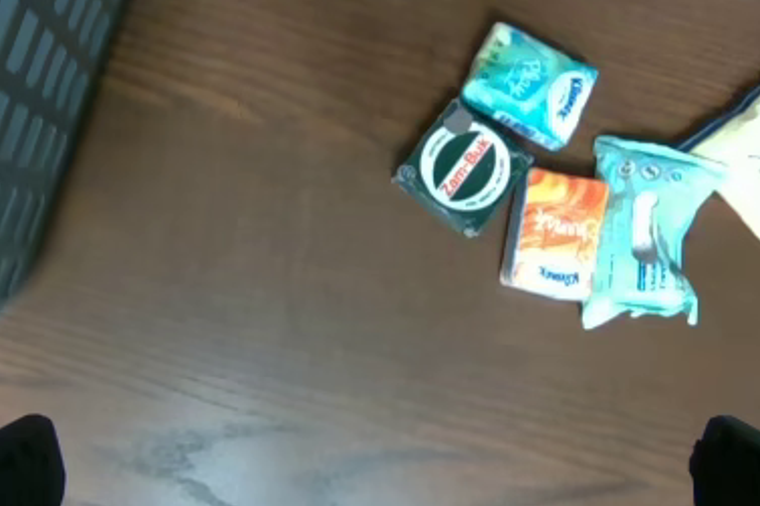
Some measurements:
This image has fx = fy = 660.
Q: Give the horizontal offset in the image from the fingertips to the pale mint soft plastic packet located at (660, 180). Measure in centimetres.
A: Right by 17.7 centimetres
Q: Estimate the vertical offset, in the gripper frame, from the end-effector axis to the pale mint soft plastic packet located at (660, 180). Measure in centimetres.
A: Down by 8.0 centimetres
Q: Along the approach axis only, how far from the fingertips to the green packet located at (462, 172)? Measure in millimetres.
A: 305 millimetres
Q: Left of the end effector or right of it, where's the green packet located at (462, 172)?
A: Right
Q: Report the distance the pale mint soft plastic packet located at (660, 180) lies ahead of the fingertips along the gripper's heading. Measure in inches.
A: 11.9 inches
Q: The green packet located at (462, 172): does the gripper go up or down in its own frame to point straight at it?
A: Down
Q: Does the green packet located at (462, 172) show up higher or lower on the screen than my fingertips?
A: Higher
